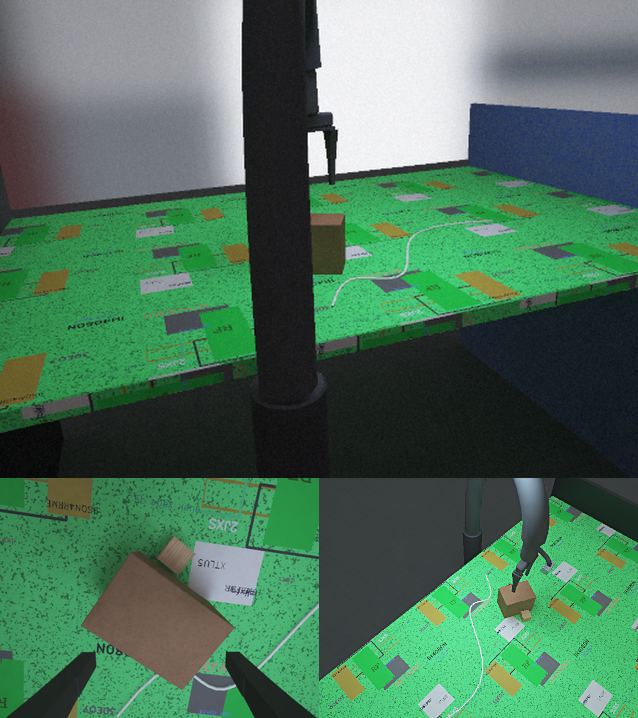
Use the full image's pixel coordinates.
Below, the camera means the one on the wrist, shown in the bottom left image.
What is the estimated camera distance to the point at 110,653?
30.2 cm

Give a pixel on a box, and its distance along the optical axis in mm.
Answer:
(157, 620), 189 mm

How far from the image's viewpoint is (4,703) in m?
0.32

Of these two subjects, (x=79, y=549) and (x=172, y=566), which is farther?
(x=79, y=549)

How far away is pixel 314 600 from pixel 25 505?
391 mm

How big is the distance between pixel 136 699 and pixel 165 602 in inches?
7.98

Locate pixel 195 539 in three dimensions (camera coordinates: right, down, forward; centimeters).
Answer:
(4.6, -7.4, 26.8)

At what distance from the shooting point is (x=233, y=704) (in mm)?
325

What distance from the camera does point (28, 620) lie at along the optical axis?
0.946ft

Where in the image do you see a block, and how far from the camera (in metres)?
[175,555], 0.241 metres

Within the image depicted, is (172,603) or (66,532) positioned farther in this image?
(66,532)

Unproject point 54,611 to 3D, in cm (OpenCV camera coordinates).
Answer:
(-14.0, 1.9, 28.6)

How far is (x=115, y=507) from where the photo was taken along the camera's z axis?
258 mm

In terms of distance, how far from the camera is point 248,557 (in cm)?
27.5

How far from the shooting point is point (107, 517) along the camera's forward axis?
0.26 meters

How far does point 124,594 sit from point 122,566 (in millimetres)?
25

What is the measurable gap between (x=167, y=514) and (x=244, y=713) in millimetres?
313

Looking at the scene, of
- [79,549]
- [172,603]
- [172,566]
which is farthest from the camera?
[79,549]

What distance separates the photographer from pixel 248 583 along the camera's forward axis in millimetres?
282
